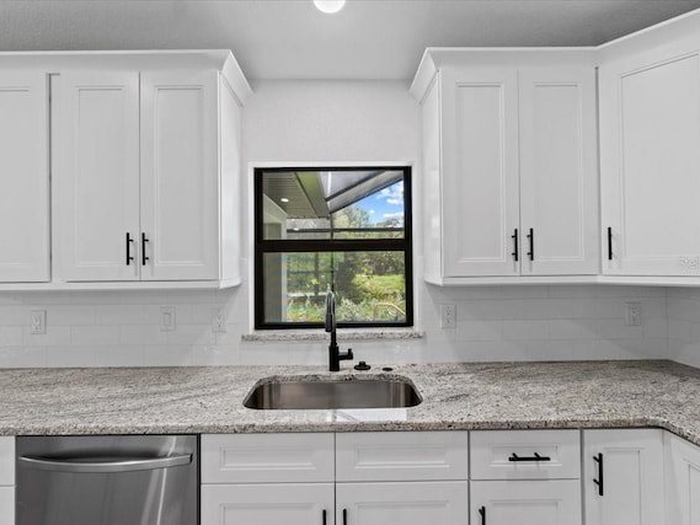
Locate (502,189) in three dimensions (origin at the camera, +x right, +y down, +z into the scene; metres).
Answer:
(0.64, -0.31, 1.95)

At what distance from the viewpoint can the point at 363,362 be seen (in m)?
2.22

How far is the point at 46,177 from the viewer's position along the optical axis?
6.27 ft

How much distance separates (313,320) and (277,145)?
932 millimetres

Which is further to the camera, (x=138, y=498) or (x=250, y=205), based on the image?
(x=250, y=205)

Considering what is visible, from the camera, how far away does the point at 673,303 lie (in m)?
2.28

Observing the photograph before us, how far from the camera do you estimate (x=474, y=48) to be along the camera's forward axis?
194 centimetres

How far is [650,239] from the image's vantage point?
182 cm

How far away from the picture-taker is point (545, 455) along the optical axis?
1547 mm

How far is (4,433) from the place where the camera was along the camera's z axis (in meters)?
1.48

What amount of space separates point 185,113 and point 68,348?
4.28ft

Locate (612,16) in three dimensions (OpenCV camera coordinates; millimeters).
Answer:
(1056, -992, 1873)

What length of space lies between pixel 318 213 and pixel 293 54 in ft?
2.61

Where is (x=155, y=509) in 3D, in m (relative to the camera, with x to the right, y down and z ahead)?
(-0.63, 0.80, 1.50)

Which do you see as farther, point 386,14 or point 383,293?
point 383,293

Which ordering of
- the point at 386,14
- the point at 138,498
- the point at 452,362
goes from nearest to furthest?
the point at 138,498
the point at 386,14
the point at 452,362

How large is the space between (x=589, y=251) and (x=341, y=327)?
1224 mm

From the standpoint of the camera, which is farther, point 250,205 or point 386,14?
point 250,205

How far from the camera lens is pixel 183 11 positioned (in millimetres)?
1775

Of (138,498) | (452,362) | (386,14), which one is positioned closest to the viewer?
(138,498)

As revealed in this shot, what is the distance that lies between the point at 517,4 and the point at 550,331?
4.89 feet

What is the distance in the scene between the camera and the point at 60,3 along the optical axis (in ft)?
5.59

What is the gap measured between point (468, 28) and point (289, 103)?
920 mm
